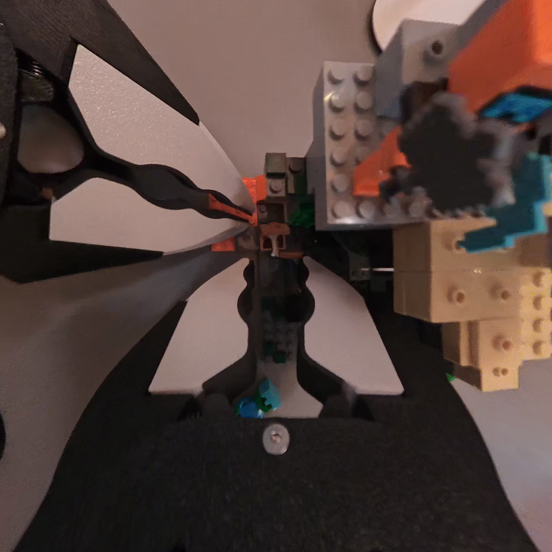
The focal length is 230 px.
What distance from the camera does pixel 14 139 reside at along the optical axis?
69mm

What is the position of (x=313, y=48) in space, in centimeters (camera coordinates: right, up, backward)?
(2.7, 16.0, -16.2)

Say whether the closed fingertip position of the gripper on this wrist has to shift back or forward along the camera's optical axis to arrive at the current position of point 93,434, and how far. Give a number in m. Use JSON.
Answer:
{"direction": "back", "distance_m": 0.090}

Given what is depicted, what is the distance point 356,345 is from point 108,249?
0.340ft

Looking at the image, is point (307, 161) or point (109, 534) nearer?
point (109, 534)

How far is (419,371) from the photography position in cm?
6.7

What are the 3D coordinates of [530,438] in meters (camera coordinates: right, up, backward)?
(0.217, -0.139, -0.198)

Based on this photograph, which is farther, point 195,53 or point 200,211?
point 195,53

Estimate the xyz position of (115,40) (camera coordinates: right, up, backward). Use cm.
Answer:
(-5.1, 7.5, -7.4)

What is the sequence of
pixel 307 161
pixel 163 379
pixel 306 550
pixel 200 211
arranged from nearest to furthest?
1. pixel 306 550
2. pixel 163 379
3. pixel 307 161
4. pixel 200 211

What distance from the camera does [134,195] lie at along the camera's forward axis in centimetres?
9.4

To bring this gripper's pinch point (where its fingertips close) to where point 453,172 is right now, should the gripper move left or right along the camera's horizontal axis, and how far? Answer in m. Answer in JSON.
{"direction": "right", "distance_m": 0.025}

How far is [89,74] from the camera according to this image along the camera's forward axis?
0.073 metres

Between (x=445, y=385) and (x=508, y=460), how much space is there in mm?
236

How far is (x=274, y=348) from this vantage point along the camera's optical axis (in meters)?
0.165

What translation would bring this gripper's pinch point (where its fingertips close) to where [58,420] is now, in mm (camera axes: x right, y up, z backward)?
(-143, -104, -8)

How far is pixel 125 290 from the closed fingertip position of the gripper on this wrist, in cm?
10.3

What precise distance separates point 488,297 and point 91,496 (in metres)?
0.112

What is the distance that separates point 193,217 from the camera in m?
0.114

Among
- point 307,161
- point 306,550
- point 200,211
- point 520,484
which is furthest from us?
point 520,484

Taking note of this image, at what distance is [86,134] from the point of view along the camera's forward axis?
0.256 ft

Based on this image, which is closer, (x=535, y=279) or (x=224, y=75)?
(x=535, y=279)

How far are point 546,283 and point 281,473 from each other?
0.103m

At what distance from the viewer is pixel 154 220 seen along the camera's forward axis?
10.3cm

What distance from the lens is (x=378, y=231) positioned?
14.1 centimetres

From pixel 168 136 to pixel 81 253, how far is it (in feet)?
0.190

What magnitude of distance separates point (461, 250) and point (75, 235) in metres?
0.135
